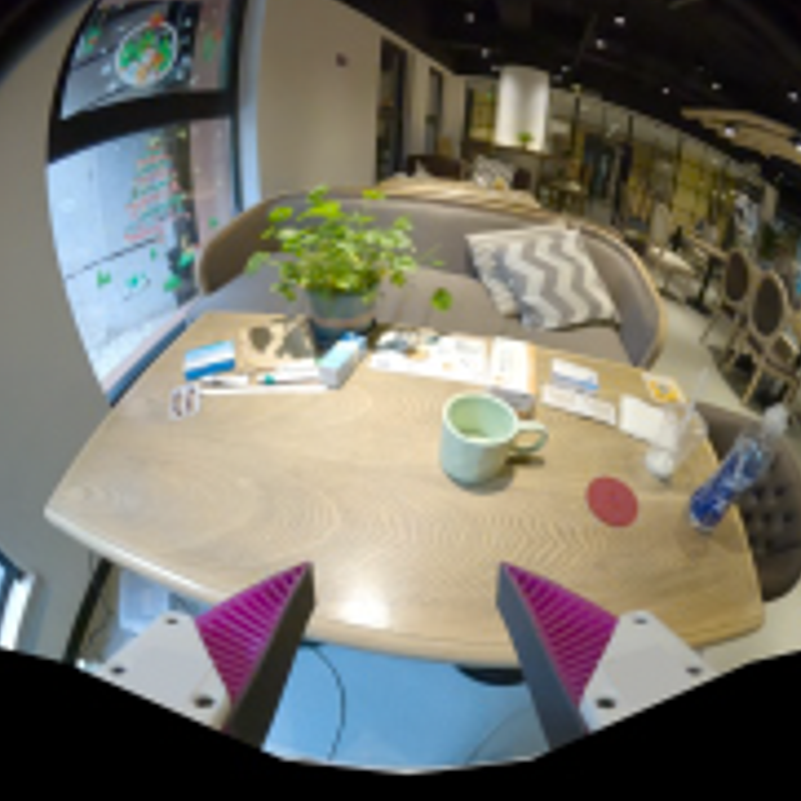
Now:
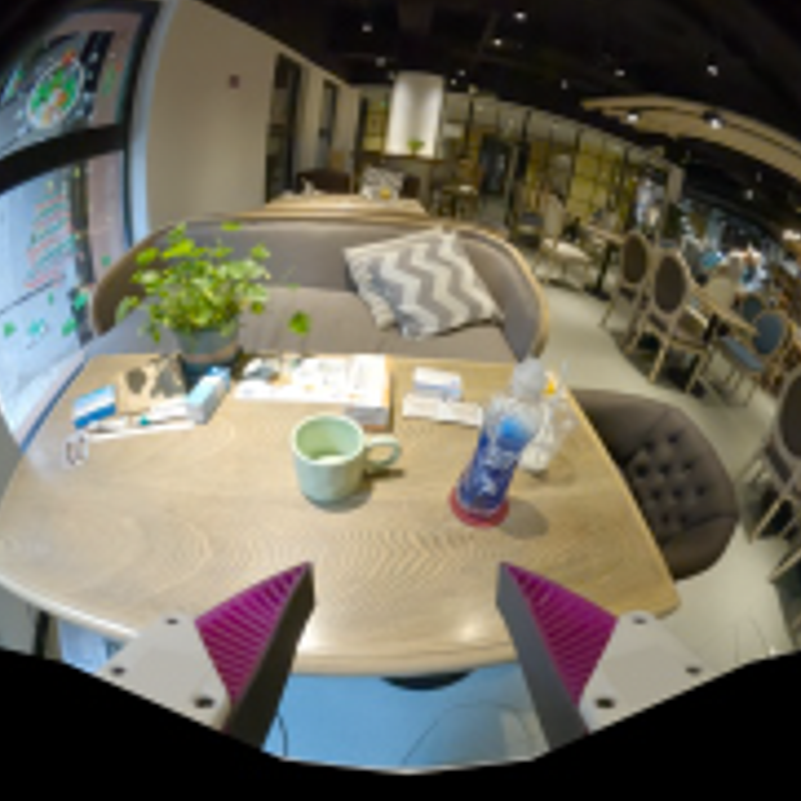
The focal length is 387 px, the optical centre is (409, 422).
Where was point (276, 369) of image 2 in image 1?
[412, 343]
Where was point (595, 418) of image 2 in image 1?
[711, 431]
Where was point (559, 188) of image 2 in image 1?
[661, 195]
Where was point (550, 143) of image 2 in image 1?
[653, 149]
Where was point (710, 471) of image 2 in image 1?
[797, 500]
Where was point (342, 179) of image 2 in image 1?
[453, 165]
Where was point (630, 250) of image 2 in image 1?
[733, 266]
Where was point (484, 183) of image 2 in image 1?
[591, 183]
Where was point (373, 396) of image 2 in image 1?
[518, 381]
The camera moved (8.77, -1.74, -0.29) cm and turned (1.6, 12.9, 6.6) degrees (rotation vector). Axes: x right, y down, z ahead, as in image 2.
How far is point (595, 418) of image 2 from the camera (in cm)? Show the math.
Match in image 1: (711, 431)
Lens distortion: too large to triangulate
Estimated depth ≈ 99.8 cm
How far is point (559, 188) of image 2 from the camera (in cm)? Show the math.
Match in image 1: (661, 195)
Lens distortion: too large to triangulate
Estimated depth ≈ 516.0 cm
